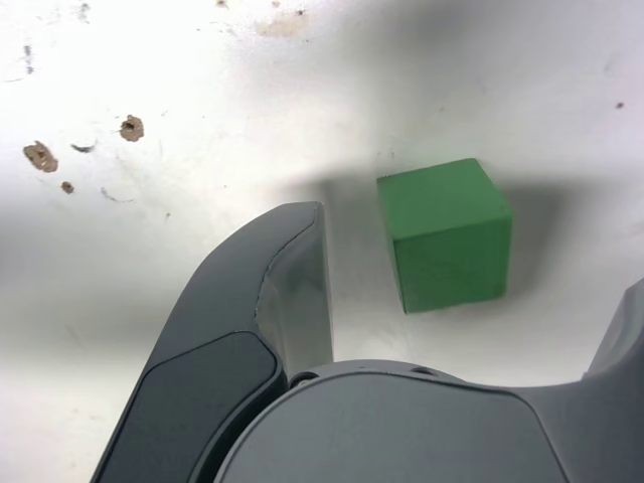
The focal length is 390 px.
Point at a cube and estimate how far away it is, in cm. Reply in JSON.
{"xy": [448, 216], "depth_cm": 13.0}
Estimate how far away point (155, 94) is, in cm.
13.6
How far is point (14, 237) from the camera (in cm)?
17.5
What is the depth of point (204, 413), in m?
0.063
